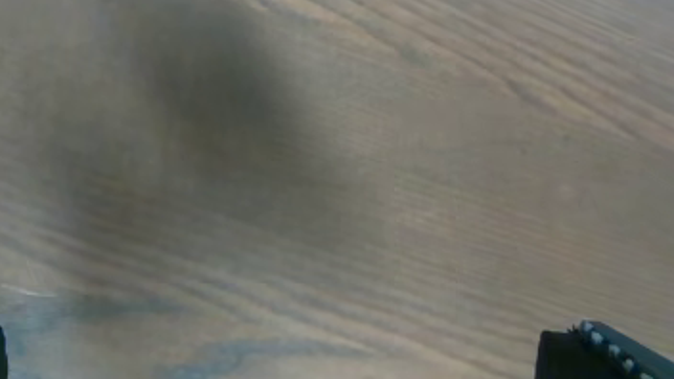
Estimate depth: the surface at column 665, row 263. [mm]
431 mm
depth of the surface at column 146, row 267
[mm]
306 mm
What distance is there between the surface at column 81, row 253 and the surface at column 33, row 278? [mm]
24 mm
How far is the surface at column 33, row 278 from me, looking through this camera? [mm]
284 mm
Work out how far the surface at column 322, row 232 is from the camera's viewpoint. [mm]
346 mm
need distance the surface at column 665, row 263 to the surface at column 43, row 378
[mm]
381 mm
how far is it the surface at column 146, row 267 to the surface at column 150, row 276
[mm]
5 mm
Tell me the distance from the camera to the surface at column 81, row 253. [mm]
295 mm
